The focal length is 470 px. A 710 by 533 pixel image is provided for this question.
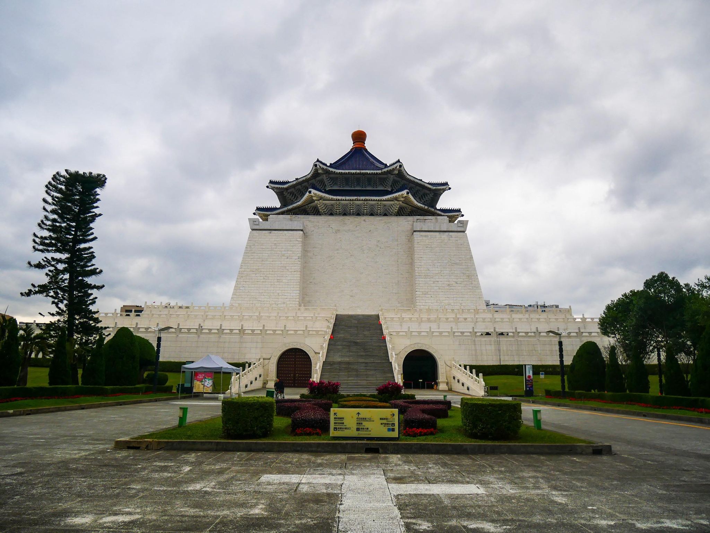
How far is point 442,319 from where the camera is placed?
3238 cm

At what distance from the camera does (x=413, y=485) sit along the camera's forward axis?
6.14 m

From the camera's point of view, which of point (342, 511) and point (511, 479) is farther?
point (511, 479)

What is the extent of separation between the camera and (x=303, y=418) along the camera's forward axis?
9.62 m

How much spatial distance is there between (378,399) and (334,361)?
8.81 metres

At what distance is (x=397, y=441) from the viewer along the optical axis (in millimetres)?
8938

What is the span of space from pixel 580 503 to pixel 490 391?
18.3m

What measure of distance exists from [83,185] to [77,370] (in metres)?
11.2

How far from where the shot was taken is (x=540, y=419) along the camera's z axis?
10.8 m

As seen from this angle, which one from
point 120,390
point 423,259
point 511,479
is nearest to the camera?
point 511,479

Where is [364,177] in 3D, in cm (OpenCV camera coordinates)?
(98, -887, 4712)

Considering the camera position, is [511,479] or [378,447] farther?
[378,447]

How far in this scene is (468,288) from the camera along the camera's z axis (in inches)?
1631

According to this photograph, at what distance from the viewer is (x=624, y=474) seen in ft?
22.5

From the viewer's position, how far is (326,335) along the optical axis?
27.5 metres

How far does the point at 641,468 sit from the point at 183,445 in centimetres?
762

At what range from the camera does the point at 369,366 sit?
2419 centimetres

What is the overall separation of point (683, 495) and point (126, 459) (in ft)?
25.8

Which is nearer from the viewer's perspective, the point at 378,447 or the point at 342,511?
the point at 342,511

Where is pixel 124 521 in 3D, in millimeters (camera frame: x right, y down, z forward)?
(-2260, 2498, 4652)

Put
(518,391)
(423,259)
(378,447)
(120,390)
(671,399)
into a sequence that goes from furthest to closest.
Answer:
(423,259), (518,391), (120,390), (671,399), (378,447)

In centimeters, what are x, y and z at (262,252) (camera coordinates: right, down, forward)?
(-831, -129, 4266)

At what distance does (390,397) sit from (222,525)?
1253 cm
